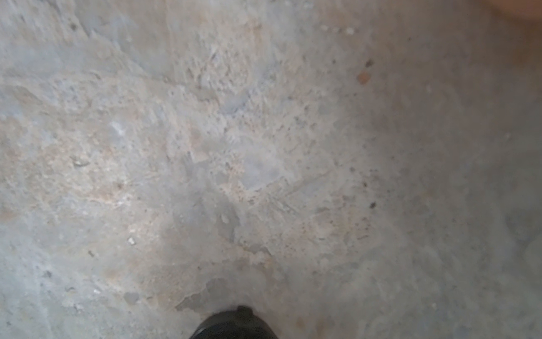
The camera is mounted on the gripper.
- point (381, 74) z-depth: 8.8 centimetres
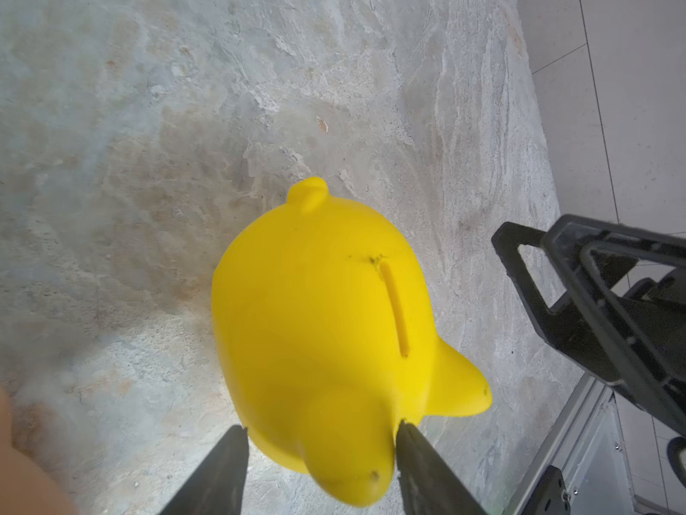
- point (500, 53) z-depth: 35.2 centimetres
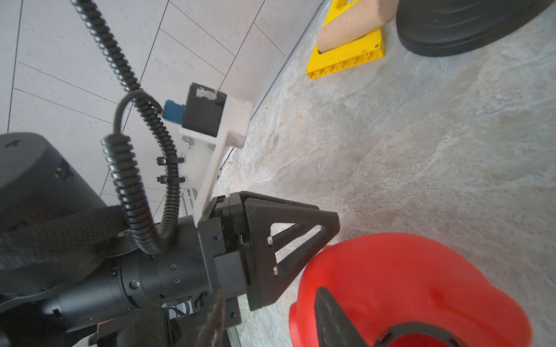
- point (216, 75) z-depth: 40.1 centimetres
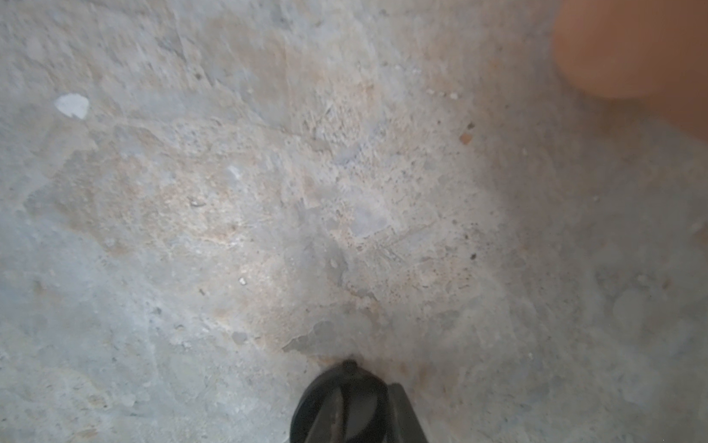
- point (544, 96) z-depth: 8.8 centimetres
